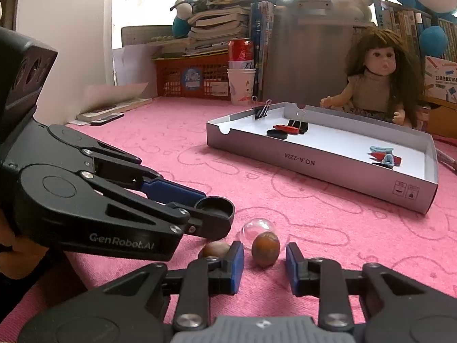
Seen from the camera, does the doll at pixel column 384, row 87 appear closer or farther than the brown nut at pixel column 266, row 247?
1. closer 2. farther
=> 2.
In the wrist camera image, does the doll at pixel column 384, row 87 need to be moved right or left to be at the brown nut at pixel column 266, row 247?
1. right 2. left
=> 2.
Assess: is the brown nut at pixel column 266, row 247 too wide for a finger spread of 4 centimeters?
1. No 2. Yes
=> 1.
